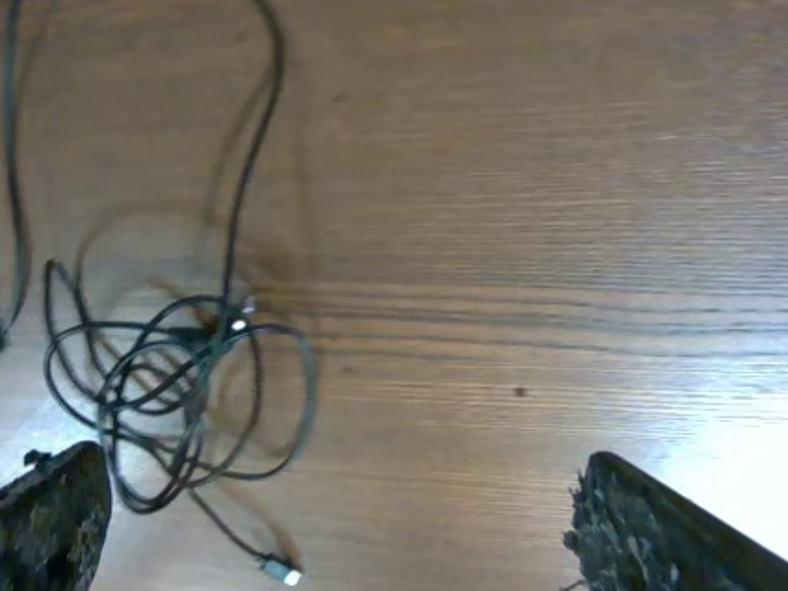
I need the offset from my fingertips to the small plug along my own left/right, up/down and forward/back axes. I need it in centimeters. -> 4.3 left; 22.7 down; 16.2 forward
